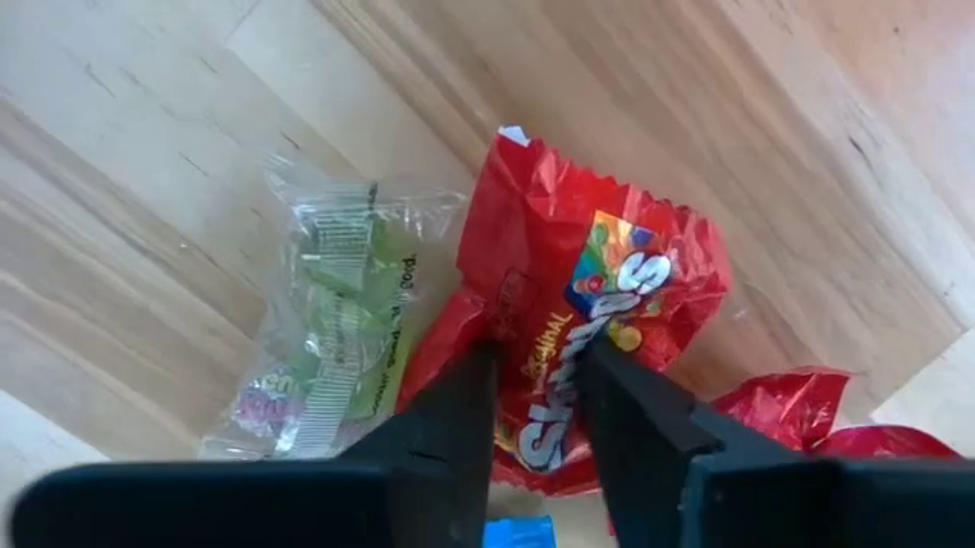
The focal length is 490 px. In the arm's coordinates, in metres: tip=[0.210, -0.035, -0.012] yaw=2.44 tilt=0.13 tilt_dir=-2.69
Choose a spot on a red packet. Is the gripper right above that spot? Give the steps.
Red packet: at (587, 329)
Where the gripper would land: (545, 357)
Error right in the picture: about 0.005 m
Error up in the picture: about 0.012 m
Picture right, in the arm's axes = (cos(yaw), sin(yaw)) = (cos(2.44), sin(2.44)) = (-0.764, 0.645)
Picture up, in the arm's axes = (-sin(yaw), cos(yaw)) = (-0.645, -0.764)
Move = error right * picture right + error up * picture up = 0.005 * (-0.764, 0.645) + 0.012 * (-0.645, -0.764) = (-0.012, -0.006) m
Target = tip + move = (0.210, -0.035) + (-0.012, -0.006) = (0.198, -0.041) m
Distance to move = sqrt((-0.012)^2 + (-0.006)^2) = 0.013 m
Lined up (within 0.02 m)? 0.013 < 0.02, so yes
